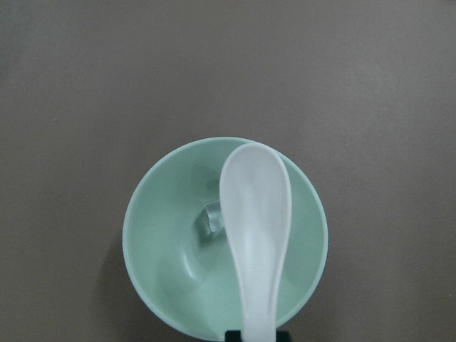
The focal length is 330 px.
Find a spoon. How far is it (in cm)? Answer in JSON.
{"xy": [255, 229], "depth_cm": 17.8}
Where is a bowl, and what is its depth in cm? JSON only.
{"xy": [146, 234], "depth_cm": 23.9}
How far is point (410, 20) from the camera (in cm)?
35.8
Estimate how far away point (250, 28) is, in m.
0.351
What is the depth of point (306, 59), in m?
0.337
